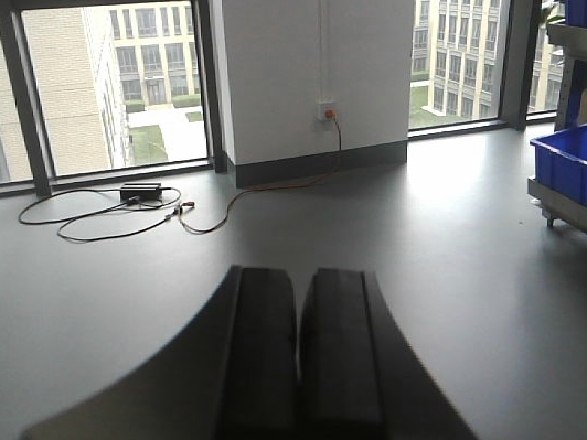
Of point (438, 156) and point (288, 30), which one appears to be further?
point (438, 156)

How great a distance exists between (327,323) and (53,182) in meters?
2.752

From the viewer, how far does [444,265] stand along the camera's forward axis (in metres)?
1.867

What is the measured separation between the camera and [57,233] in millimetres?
2188

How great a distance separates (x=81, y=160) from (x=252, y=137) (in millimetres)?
874

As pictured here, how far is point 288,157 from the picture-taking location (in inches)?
100.91

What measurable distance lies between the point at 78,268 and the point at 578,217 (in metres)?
1.688

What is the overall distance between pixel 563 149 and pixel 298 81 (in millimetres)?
1118

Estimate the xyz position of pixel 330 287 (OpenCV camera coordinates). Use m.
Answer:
(0.007, 0.013, 0.104)

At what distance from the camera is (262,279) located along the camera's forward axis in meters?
0.109

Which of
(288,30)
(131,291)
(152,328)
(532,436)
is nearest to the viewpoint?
(532,436)

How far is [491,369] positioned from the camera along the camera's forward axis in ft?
4.637

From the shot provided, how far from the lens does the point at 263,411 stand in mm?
77

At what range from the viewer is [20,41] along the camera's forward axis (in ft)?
7.715

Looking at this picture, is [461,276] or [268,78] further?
[268,78]

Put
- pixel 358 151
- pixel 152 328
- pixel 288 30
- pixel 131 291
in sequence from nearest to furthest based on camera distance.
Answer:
pixel 152 328, pixel 131 291, pixel 288 30, pixel 358 151

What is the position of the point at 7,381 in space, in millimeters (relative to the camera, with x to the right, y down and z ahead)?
(-738, 414, 1435)

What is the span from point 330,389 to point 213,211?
7.435 feet

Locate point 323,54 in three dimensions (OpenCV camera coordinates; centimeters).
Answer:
(13.8, -74.9, 243.0)

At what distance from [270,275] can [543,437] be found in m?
1.315

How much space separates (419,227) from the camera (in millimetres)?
2111

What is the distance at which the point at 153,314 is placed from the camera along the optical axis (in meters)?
1.667

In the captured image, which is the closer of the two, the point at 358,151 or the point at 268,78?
the point at 268,78
